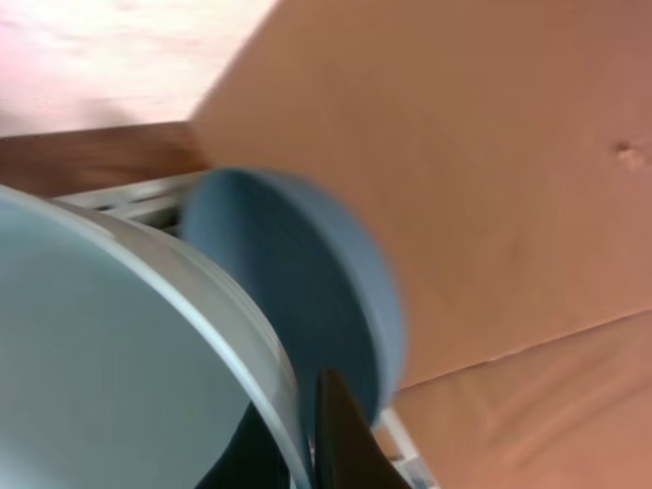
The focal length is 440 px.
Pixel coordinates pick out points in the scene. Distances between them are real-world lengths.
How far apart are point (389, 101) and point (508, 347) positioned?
247mm

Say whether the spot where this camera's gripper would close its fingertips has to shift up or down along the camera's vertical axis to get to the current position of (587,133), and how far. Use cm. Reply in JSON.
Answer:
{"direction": "up", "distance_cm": 11.5}

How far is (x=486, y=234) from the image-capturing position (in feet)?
1.27

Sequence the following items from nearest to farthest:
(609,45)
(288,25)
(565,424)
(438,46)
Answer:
(609,45) < (438,46) < (565,424) < (288,25)

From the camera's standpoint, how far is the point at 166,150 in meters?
0.52

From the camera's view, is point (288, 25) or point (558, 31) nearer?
point (558, 31)

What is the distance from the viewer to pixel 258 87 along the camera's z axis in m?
0.48

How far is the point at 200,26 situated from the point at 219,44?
41 mm

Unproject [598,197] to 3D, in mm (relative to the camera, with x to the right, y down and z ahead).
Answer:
(202, -35, 333)

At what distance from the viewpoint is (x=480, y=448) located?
0.45 m

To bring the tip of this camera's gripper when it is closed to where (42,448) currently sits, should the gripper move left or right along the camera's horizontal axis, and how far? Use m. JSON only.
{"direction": "left", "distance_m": 0.083}

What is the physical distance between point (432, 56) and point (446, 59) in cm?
1.2

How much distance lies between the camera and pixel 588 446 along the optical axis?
1.275 feet

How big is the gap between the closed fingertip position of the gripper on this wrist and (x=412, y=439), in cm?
44.5

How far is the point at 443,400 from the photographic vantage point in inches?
17.98

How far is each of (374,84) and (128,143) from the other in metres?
0.28

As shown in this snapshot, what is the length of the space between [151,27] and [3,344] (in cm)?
33.6

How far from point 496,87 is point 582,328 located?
0.21 meters

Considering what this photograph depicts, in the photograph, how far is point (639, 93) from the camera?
302 mm

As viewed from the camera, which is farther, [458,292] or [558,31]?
[458,292]

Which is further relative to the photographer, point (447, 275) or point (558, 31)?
point (447, 275)

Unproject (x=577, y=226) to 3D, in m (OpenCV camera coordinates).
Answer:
(0.194, -0.014, 0.346)

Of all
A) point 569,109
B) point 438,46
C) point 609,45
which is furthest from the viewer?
point 438,46

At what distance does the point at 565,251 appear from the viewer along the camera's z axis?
0.36 metres

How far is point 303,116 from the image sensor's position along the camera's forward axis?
45.6cm

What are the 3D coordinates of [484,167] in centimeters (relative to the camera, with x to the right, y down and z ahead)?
(13.1, -6.4, 37.2)

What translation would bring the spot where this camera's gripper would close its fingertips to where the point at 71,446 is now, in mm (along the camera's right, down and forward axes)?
(-74, 28, 37)
